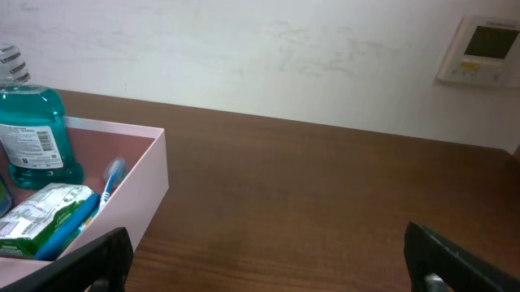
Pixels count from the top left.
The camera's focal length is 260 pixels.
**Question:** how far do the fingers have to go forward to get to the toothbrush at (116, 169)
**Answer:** Estimated 21.1 centimetres.

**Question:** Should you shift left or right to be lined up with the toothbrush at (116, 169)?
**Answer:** That's left.

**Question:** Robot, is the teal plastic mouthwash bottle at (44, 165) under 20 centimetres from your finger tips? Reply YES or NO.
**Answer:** NO

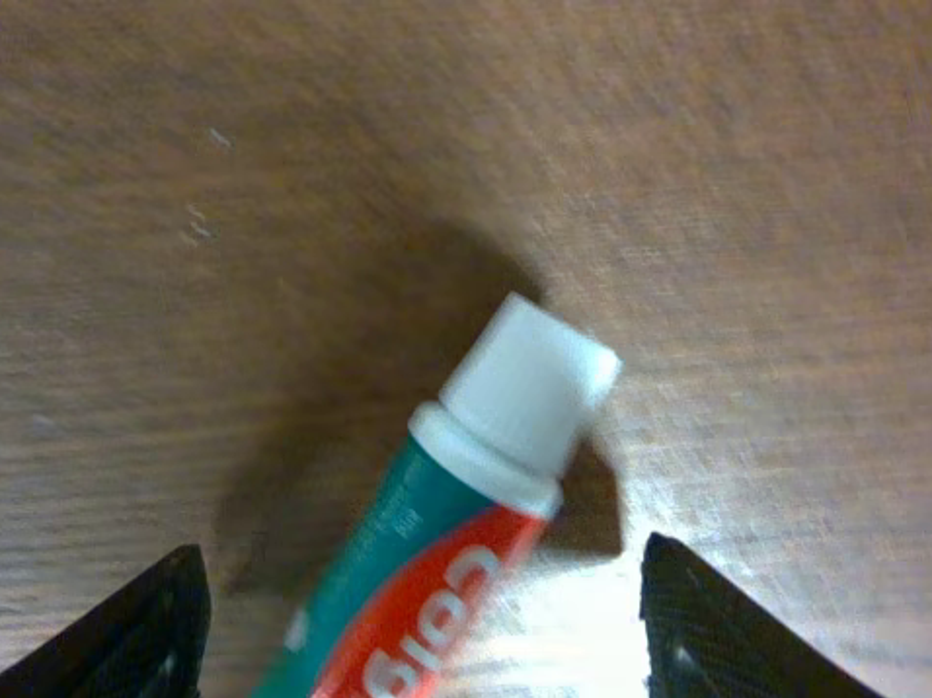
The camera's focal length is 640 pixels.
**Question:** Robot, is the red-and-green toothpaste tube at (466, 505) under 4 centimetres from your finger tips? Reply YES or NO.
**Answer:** YES

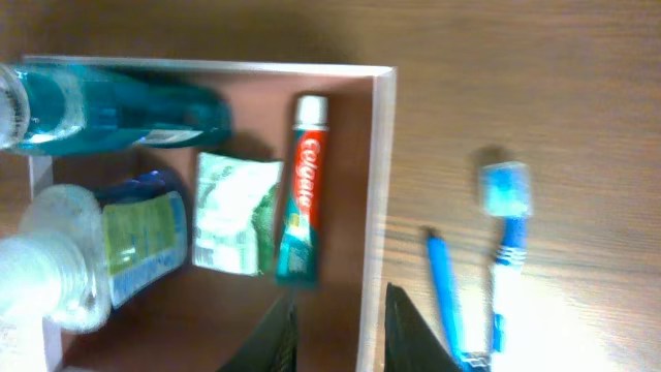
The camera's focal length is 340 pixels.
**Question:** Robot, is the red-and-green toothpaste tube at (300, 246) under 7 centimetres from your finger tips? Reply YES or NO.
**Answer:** NO

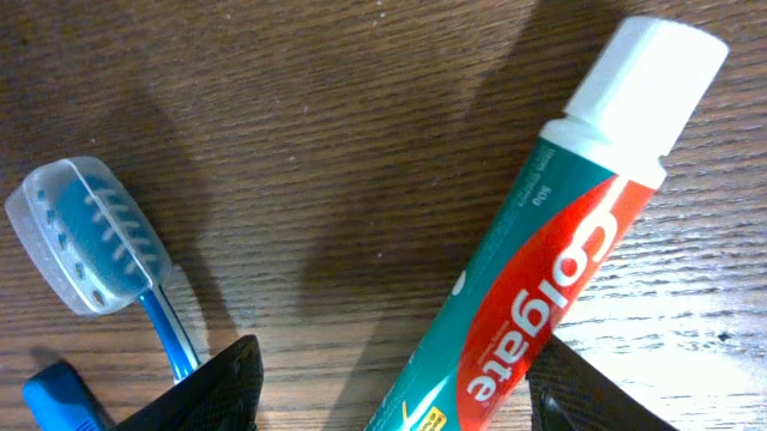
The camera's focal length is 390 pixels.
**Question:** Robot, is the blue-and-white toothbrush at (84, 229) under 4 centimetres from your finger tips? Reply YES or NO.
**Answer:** NO

